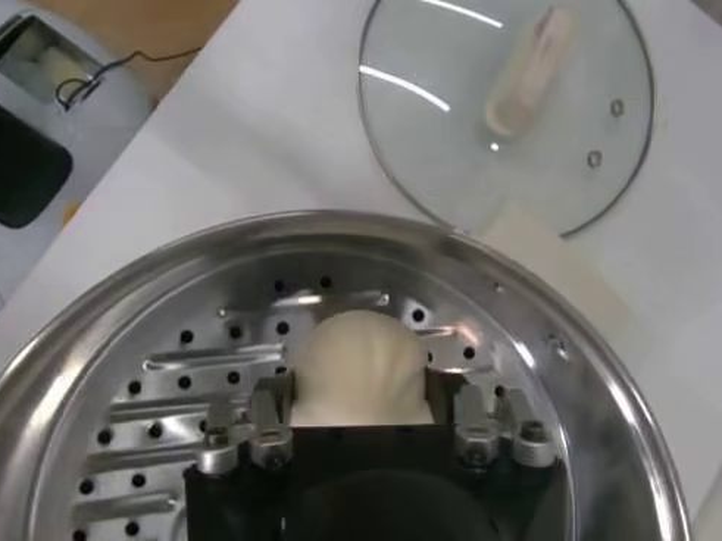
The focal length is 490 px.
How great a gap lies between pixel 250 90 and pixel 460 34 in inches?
7.76

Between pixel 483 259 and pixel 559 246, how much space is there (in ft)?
0.716

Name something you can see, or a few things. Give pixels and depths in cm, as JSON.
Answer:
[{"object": "baozi", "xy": [361, 368], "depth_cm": 22.9}]

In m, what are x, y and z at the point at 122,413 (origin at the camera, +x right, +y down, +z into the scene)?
(-0.122, 0.073, 0.241)

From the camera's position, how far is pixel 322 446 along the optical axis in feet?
0.500

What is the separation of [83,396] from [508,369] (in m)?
0.229

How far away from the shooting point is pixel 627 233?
1.502 ft

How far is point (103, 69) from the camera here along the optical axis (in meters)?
0.919

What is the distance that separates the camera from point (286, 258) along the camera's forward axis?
0.811ft

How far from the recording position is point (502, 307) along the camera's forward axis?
269mm

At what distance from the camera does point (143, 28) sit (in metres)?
1.117

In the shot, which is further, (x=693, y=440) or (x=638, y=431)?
(x=693, y=440)

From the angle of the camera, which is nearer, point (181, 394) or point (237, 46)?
point (181, 394)

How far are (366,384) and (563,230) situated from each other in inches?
11.77

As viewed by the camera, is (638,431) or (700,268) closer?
(638,431)

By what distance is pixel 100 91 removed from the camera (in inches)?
35.89

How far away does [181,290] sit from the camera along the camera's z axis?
0.247 meters

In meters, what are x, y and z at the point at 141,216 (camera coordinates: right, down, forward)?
(-0.177, -0.043, 0.386)
